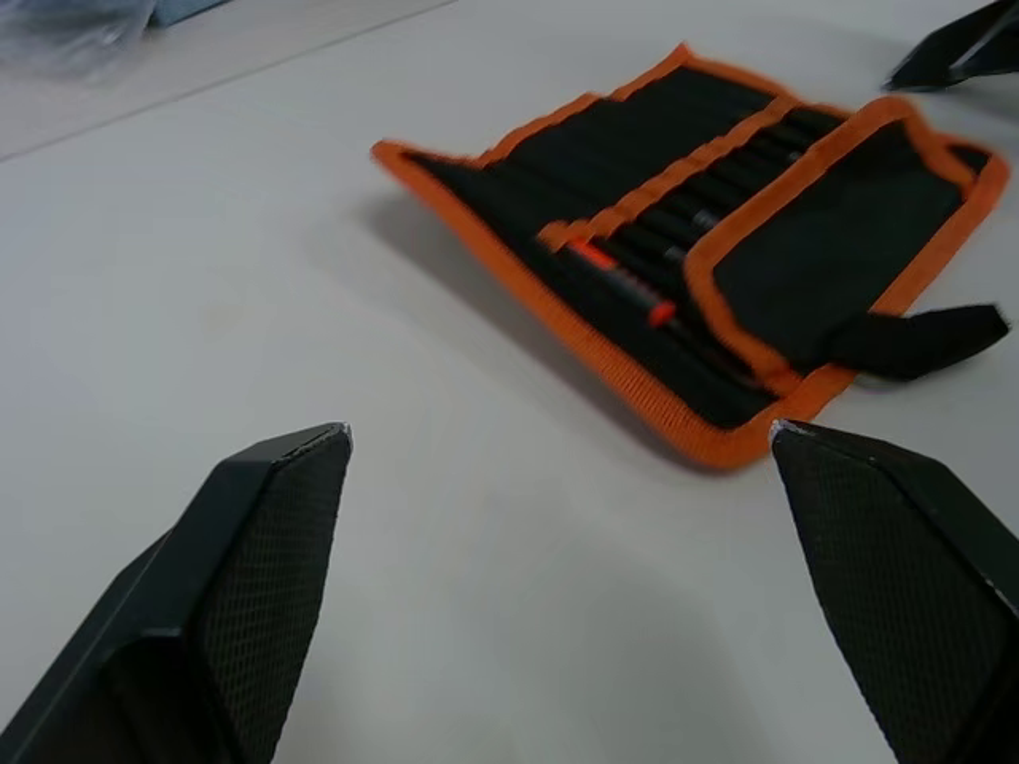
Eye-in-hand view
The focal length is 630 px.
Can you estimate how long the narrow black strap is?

Based on the photo, the length of the narrow black strap is estimated at 5.2 centimeters.

